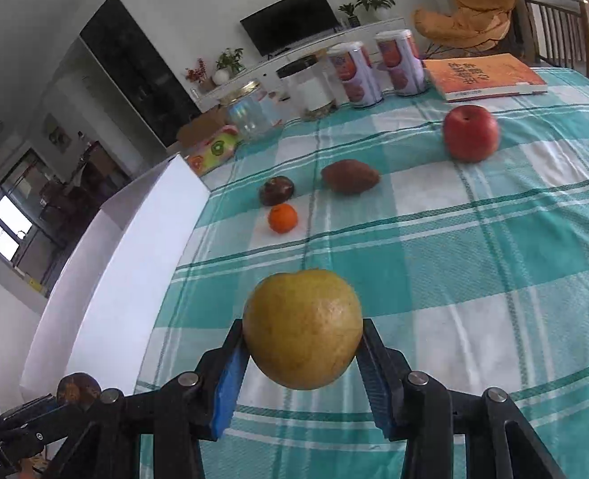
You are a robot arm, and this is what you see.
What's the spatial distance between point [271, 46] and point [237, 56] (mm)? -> My estimate is 376 mm.
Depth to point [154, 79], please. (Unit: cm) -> That's 252.9 cm.
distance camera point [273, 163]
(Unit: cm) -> Point [273, 163] sits about 44.7 cm away.
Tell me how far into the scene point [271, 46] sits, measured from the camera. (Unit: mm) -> I'd estimate 2307 mm.
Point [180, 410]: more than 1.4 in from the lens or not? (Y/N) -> Y
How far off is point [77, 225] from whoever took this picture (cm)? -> It's 347.3 cm away.
